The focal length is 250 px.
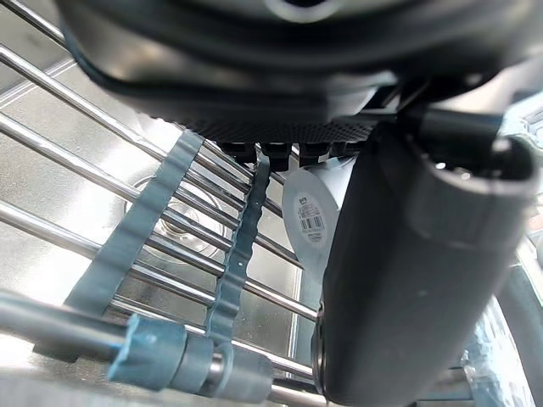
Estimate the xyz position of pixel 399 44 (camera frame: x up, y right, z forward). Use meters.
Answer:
(0.027, 0.018, 0.040)

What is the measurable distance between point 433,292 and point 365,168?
0.03 meters

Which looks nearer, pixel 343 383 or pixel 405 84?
pixel 405 84

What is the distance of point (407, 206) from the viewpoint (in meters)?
0.04

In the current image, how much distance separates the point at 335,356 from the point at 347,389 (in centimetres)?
1.0

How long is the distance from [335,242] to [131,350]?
4.8cm

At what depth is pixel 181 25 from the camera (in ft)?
0.13

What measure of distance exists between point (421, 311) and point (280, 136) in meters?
0.05

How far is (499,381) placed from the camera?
141 mm

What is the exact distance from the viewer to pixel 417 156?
1.68 inches

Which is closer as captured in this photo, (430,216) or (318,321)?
(430,216)

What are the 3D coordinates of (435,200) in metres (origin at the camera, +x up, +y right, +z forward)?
(0.003, 0.025, 0.042)

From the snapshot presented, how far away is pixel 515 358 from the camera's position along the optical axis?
0.15 m

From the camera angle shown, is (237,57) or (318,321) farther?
(318,321)

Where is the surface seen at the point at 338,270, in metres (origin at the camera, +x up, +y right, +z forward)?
(-0.013, 0.013, 0.061)

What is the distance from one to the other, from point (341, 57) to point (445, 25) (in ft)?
0.05

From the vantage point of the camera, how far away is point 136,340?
0.156 ft

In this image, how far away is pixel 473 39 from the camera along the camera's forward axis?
3.8cm

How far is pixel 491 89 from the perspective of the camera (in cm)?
4.3

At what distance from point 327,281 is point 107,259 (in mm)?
71

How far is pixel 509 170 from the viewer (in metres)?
0.04
